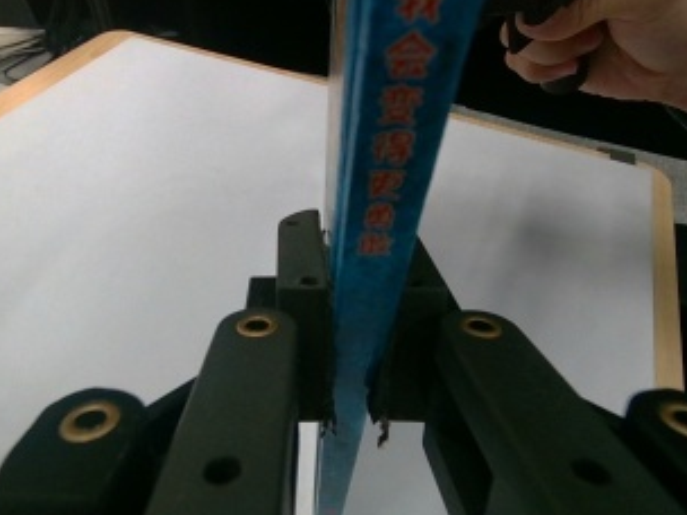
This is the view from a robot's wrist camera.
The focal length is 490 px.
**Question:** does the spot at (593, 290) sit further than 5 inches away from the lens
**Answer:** Yes.

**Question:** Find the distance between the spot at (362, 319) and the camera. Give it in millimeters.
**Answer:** The spot at (362, 319) sits about 81 millimeters away.

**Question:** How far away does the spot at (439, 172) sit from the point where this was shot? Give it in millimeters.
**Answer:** Estimated at 381 millimeters.

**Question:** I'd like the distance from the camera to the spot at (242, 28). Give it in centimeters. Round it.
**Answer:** I'd estimate 143 centimeters.

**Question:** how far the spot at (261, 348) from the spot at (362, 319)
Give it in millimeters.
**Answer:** ~18 millimeters

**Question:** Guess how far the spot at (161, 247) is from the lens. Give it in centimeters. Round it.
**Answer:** 31 centimeters or so.

